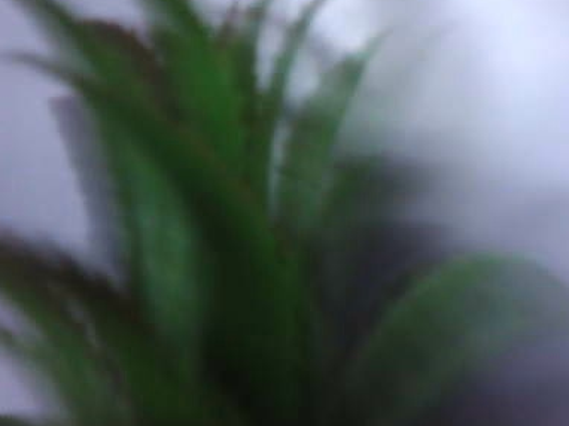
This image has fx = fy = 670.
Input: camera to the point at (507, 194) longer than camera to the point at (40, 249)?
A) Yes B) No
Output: B
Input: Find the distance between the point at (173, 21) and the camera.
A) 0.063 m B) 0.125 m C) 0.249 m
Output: B
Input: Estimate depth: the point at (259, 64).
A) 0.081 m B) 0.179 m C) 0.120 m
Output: C
